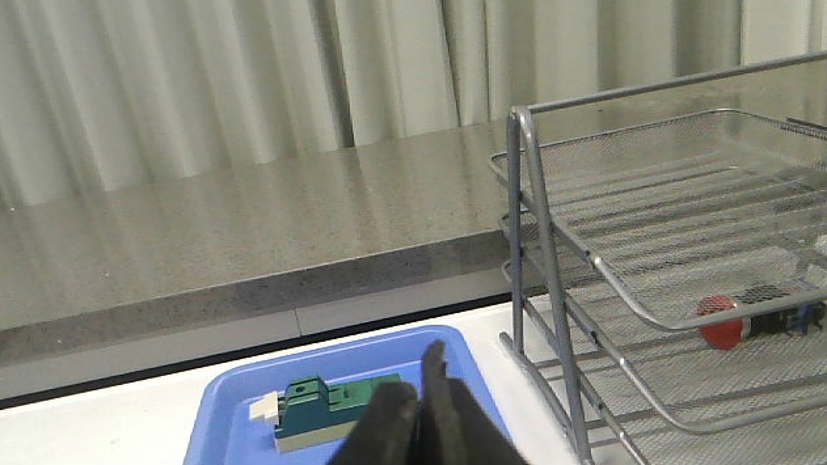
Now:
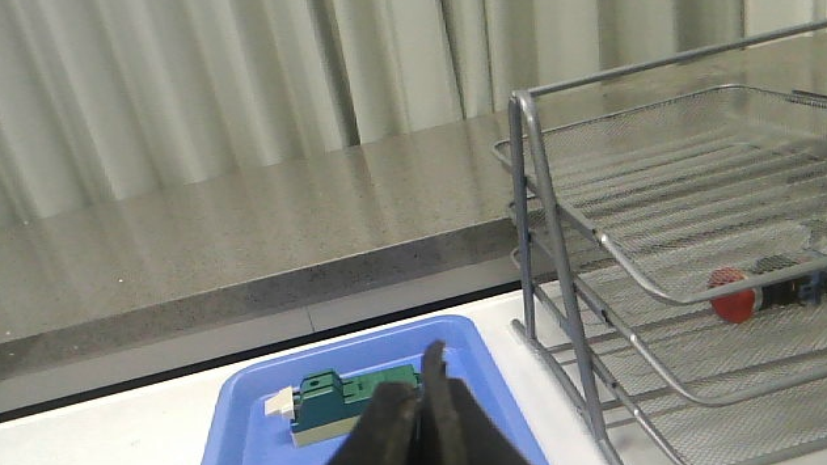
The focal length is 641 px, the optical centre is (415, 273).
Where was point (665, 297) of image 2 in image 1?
[655, 323]
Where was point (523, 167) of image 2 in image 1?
[519, 181]
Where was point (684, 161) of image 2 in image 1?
[678, 183]
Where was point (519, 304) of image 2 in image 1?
[508, 317]
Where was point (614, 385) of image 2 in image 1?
[599, 405]
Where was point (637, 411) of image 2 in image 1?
[622, 433]
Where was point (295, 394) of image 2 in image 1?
[280, 400]
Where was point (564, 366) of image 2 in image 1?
[550, 382]
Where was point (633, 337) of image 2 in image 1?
[621, 358]
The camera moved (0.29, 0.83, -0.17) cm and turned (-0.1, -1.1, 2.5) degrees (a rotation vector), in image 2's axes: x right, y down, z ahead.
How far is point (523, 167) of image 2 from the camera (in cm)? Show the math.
Match in image 1: (519, 181)
Lens distortion: small
Without the rotation = (519, 181) rotated by (0.1, 1.1, -2.5) degrees = (528, 175)
Parallax in y = 175 - 167 = 8 px, too small to triangulate
Estimated depth ≈ 52.1 cm
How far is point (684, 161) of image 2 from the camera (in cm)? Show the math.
Match in image 1: (678, 183)
Lens distortion: small
Without the rotation = (678, 183) rotated by (0.1, 1.1, -2.5) degrees = (688, 169)
Parallax in y = 169 - 161 = 8 px, too small to triangulate
Estimated depth ≈ 58.0 cm
